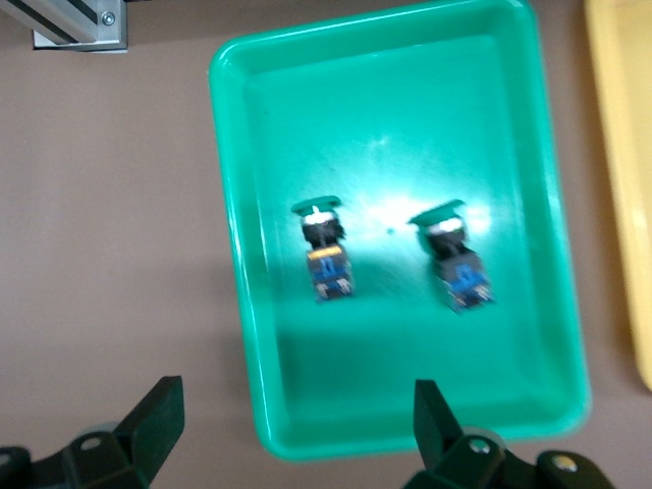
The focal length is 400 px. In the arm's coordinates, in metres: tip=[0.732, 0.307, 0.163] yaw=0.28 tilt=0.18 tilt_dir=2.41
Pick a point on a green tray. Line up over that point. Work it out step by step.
Green tray: at (403, 111)
Going straight down, the gripper lands at: (333, 325)
Offset right in the image: about 0.061 m
Offset up in the image: about 0.174 m
Image right, in the arm's axes = (cos(yaw), sin(yaw)) = (cos(0.28), sin(0.28)) = (0.961, 0.276)
Image up, in the arm's axes = (-sin(yaw), cos(yaw)) = (-0.276, 0.961)
Move = offset right * image right + offset up * image up = 0.061 * (0.961, 0.276) + 0.174 * (-0.276, 0.961) = (0.011, 0.184) m
New position = tip + move = (0.732, 0.307) + (0.011, 0.184) = (0.743, 0.491) m
Distance to move = sqrt(0.011^2 + 0.184^2) = 0.184 m
Lined up before moving (within 0.02 m)? 0.184 >= 0.02, so no
